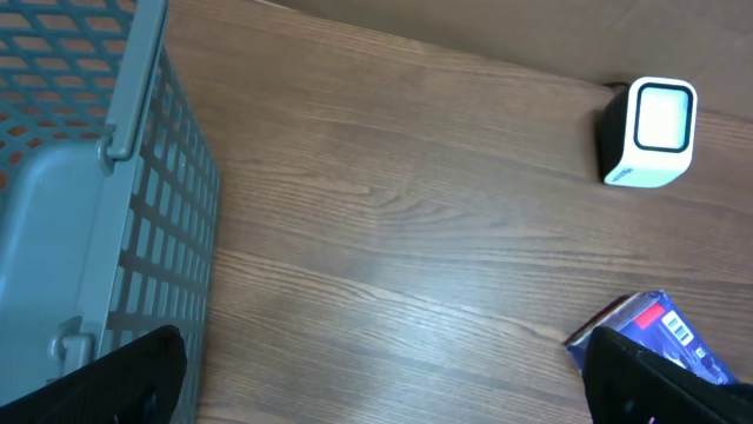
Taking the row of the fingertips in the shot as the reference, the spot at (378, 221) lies above it.
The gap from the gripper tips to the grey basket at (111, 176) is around 7.6 in.
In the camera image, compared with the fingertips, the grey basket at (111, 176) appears higher.
